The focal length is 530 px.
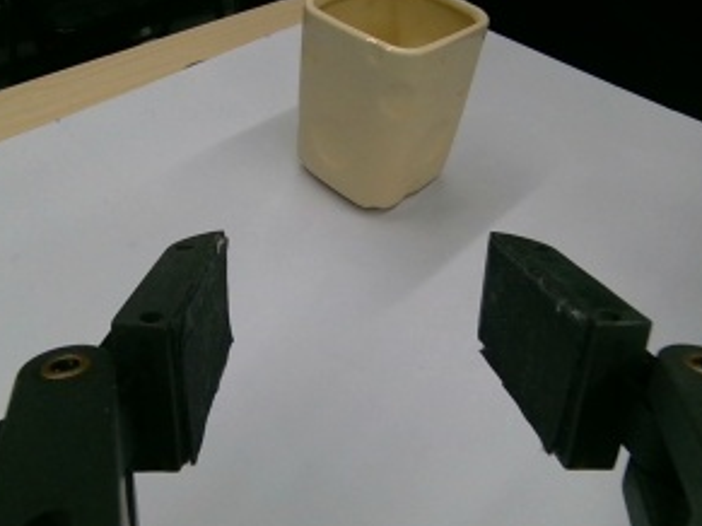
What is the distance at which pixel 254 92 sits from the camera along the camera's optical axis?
417mm

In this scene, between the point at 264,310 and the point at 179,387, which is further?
the point at 264,310

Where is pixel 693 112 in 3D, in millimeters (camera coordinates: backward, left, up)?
(-524, -330, 146)

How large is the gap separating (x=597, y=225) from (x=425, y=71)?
16.8 cm

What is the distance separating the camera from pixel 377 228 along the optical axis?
12.98 inches

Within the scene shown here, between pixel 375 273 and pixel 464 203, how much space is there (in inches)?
3.57

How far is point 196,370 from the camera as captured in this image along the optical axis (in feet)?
0.269

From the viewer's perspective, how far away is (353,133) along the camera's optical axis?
30.0 cm

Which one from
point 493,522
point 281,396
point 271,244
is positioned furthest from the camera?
point 271,244

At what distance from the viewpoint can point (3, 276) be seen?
27.5cm

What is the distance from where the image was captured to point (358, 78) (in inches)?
10.86

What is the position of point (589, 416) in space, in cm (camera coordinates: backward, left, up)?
(-8.2, -3.7, -2.4)

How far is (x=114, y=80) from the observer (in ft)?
1.480

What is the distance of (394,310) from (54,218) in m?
0.210

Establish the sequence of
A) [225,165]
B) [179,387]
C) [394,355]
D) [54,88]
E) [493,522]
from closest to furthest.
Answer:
1. [179,387]
2. [493,522]
3. [394,355]
4. [225,165]
5. [54,88]

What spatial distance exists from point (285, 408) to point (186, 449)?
169mm

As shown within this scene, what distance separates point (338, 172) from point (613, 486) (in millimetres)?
219

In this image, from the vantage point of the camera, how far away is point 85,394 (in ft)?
0.216

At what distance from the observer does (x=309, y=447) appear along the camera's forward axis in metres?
0.231

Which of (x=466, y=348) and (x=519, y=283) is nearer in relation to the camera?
(x=519, y=283)

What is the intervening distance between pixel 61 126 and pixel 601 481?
397 mm

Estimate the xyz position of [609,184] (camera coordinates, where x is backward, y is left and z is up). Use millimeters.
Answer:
(-384, -183, 56)

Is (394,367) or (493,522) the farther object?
(394,367)
